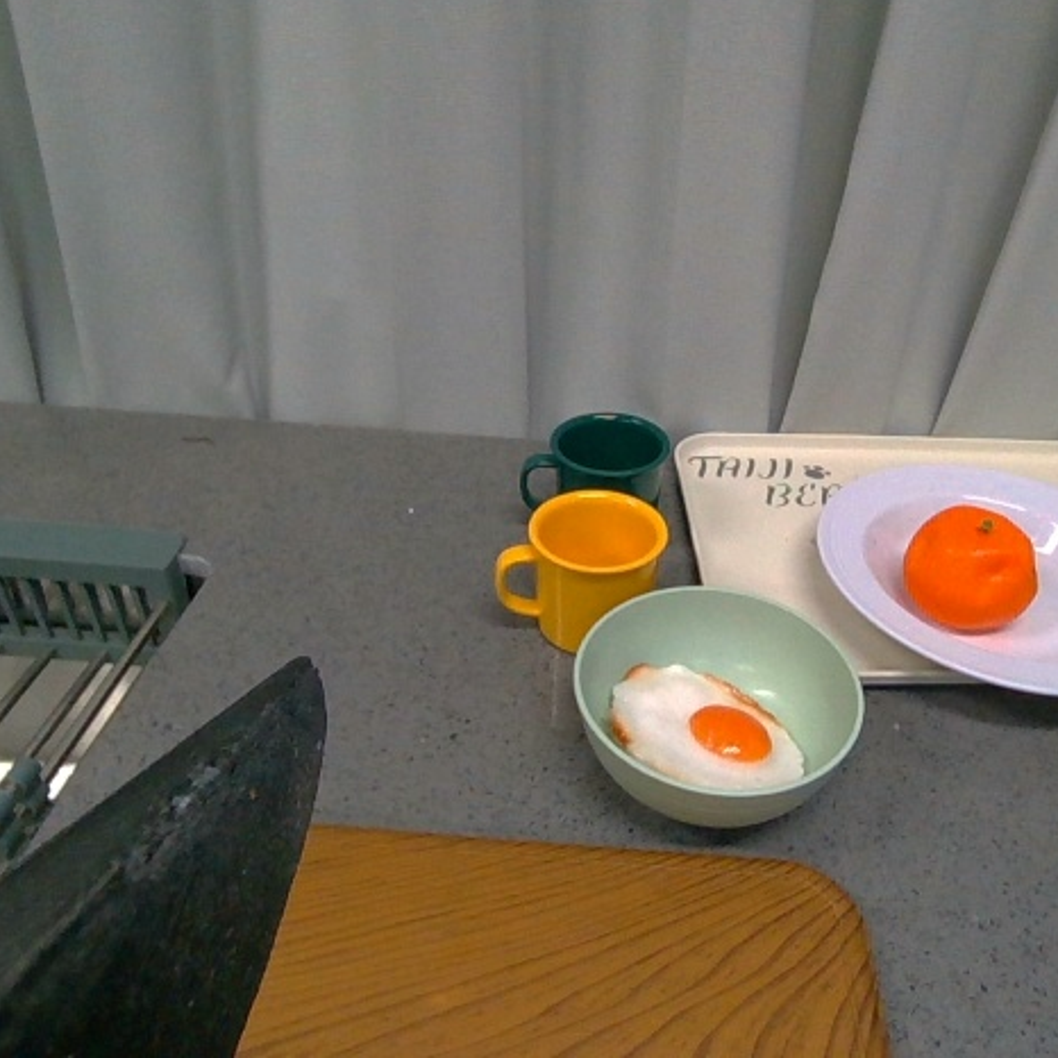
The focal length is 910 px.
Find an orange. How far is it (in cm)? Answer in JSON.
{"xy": [968, 559], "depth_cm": 51.5}
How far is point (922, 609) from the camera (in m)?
0.536
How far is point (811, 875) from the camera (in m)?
0.387
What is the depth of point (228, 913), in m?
0.079
